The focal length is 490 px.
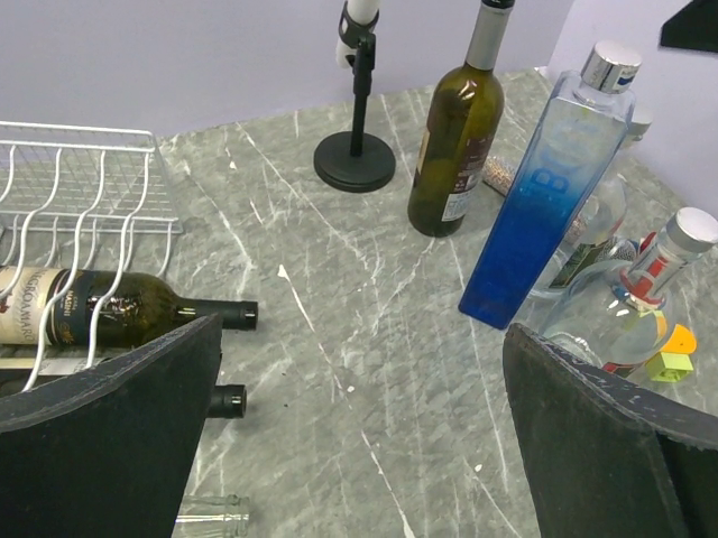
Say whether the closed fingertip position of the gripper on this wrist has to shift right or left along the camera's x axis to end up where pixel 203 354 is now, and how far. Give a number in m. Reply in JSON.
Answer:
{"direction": "left", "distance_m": 0.043}

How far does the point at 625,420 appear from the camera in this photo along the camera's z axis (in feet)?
0.27

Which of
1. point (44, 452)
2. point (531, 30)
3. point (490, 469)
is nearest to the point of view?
point (44, 452)

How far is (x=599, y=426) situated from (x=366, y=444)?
39.2cm

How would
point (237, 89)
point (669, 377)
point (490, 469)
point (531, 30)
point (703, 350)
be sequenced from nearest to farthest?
1. point (490, 469)
2. point (669, 377)
3. point (703, 350)
4. point (237, 89)
5. point (531, 30)

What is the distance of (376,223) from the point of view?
629 mm

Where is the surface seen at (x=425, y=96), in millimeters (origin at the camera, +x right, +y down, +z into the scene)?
(114, -291, 815)

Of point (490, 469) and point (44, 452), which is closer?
point (44, 452)

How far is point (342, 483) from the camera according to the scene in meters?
0.43

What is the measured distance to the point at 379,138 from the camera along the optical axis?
735mm

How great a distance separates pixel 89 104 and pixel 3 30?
111mm

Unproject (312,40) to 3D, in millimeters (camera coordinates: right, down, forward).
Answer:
(-65, -321, 684)

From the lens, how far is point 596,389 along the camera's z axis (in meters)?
0.09

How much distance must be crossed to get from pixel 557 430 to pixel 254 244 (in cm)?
51.5

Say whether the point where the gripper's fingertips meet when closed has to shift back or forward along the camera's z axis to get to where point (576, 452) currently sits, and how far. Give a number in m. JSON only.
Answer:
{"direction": "back", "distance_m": 0.051}

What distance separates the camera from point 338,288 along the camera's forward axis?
1.842ft

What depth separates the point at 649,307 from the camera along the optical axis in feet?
1.26

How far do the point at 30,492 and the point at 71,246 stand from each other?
0.58 m

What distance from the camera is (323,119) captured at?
2.460 feet

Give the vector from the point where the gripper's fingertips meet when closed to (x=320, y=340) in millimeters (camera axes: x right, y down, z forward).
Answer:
(-41, 57, 369)

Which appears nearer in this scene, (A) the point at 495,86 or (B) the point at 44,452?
(B) the point at 44,452

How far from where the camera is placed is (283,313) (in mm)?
536

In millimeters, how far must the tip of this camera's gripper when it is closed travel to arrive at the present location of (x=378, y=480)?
336

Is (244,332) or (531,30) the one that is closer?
(244,332)

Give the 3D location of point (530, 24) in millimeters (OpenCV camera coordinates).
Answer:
(299, -428, 829)

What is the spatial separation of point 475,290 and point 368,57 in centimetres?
29.3

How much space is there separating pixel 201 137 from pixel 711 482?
0.73 m
